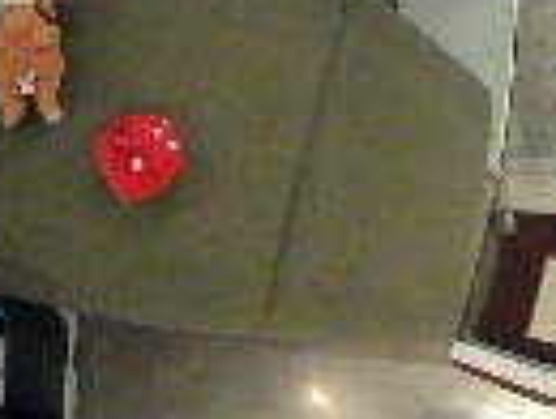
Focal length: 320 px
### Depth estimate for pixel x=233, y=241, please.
Approx. 51 centimetres

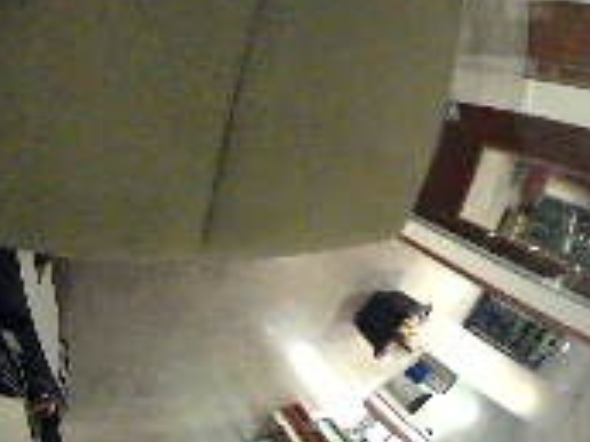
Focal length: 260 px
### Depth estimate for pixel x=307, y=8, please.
Approx. 27 centimetres

